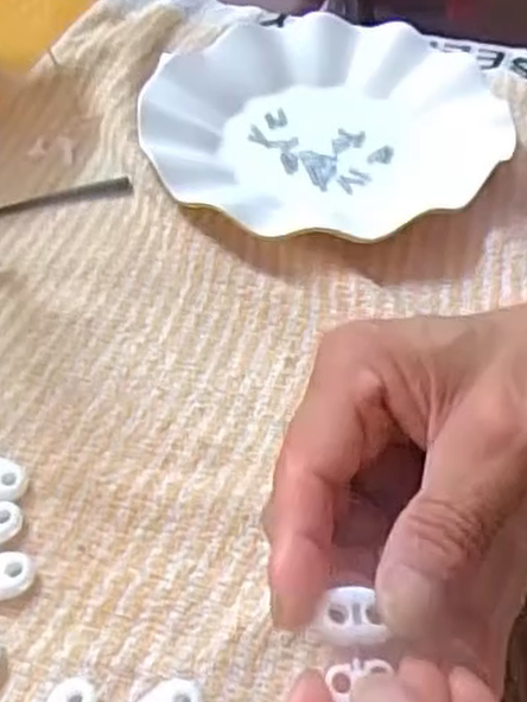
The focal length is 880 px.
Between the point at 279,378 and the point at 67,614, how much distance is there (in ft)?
0.398

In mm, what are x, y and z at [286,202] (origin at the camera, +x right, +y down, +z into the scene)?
(11, -74, 428)

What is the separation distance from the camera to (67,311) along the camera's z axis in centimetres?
38.8

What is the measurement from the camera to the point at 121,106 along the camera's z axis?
1.532 ft

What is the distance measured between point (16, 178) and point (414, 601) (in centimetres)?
30.6

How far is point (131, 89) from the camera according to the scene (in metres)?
0.482

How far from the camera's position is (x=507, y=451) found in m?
0.249

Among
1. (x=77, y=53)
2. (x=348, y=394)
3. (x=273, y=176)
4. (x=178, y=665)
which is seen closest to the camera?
(x=348, y=394)

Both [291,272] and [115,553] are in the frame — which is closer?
[115,553]

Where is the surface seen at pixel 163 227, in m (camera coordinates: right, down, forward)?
(-0.048, -0.060, 0.416)

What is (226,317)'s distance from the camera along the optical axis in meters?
0.384

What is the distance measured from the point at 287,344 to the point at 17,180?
0.582ft

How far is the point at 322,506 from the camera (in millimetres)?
252

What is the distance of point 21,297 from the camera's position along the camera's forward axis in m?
0.394

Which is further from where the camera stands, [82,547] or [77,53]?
[77,53]

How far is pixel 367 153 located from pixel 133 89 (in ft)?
0.463

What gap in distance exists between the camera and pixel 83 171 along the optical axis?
1.475ft

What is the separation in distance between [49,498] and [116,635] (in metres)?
0.059

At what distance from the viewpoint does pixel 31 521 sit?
0.324m

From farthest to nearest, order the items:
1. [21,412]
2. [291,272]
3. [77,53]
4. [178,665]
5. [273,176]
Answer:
1. [77,53]
2. [273,176]
3. [291,272]
4. [21,412]
5. [178,665]

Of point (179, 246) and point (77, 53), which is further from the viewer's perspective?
point (77, 53)

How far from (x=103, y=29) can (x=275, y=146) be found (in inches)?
6.39

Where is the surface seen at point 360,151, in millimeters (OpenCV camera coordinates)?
(50, -104, 449)
